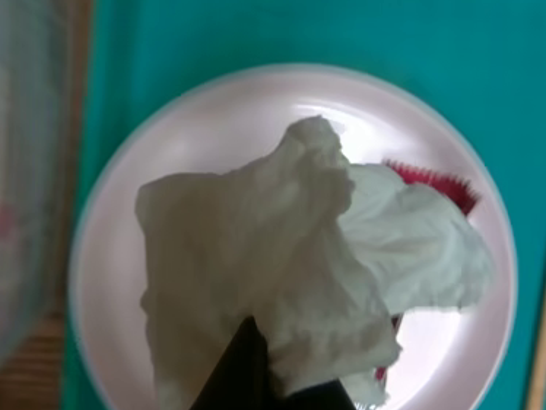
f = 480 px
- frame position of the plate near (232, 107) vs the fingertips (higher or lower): higher
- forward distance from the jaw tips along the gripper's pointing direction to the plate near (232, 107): 111mm
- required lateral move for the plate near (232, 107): left
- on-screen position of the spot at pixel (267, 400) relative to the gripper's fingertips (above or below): below
